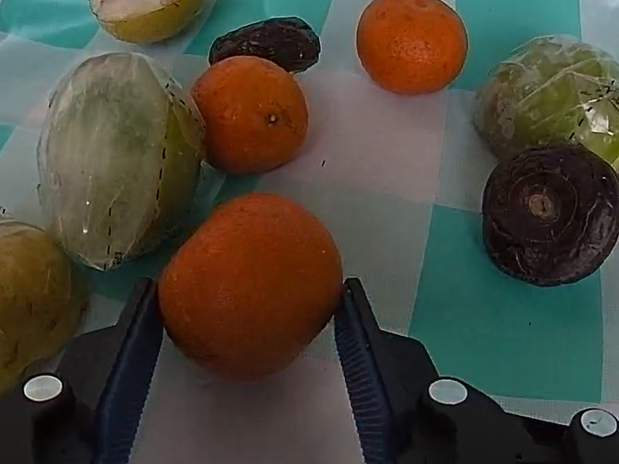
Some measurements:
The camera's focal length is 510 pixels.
Prompt: Which way, left or right in the camera's view, would the dark wrinkled fruit located at x=286, y=41 move if kicked on the side turned toward the dark round fruit located at x=553, y=205?
Response: left

Prompt: Does nudging the dark round fruit located at x=553, y=205 on its right side, as the camera sees it, move it closer or farther, relative to the dark wrinkled fruit located at x=286, y=41?
Response: closer

Prompt: Suppose scene points in front of the lens get negative z values. Which object's z is the maximum of the two, the dark wrinkled fruit located at x=286, y=41 or the orange located at x=249, y=288?
Response: the orange

Prompt: A scanner reads this picture one horizontal line at a time, beginning with the bottom line. Which of the dark round fruit located at x=553, y=205 or the dark wrinkled fruit located at x=286, y=41 does it reach first?
Response: the dark round fruit

Prompt: If you scatter-plot the objects' pixel coordinates on matplotlib's default y-up axes without inverting them, which of the dark wrinkled fruit located at x=286, y=41 or the orange located at x=249, y=288 is plotted lower?
Response: the dark wrinkled fruit

